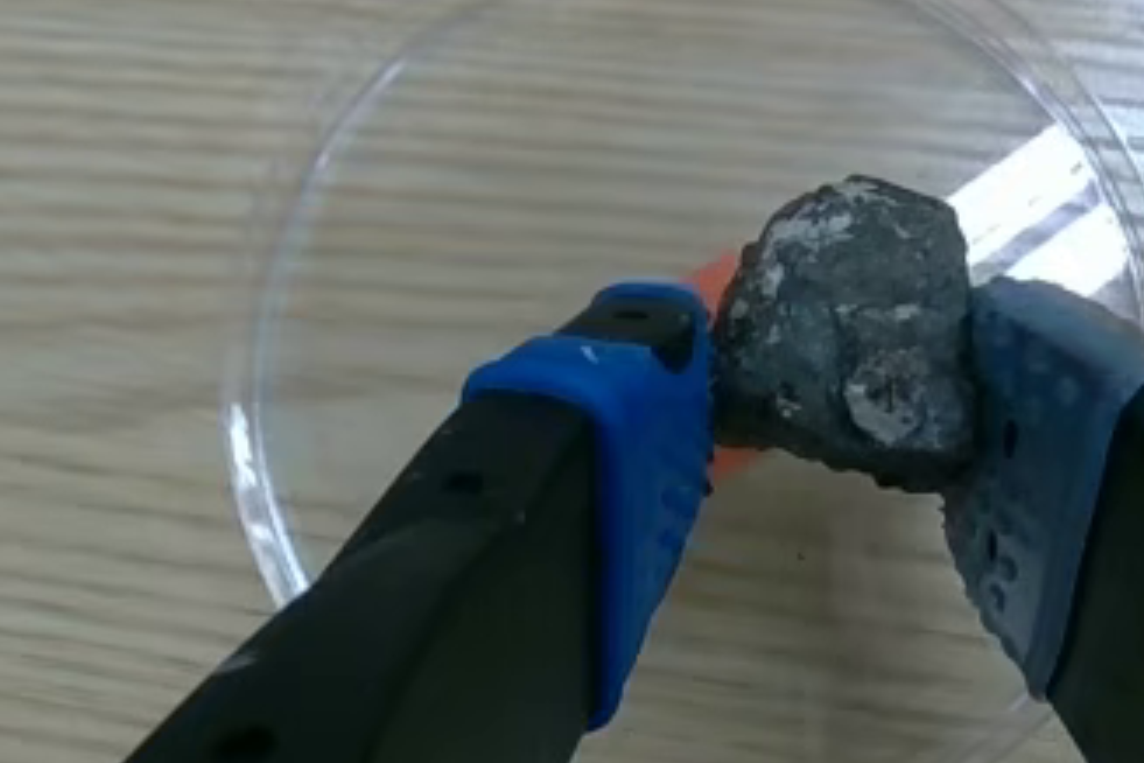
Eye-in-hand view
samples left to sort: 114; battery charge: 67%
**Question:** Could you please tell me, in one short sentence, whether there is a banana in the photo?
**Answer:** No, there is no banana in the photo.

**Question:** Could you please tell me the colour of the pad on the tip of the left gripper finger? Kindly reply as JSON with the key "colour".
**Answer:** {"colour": "blue"}

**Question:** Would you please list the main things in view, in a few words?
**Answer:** Rock, gripper fingers, clear round dish, wood-grain surface, something orange-red

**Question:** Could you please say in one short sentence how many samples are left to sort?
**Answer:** There are 114 samples left to sort.

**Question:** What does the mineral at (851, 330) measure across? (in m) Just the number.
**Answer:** 0.025

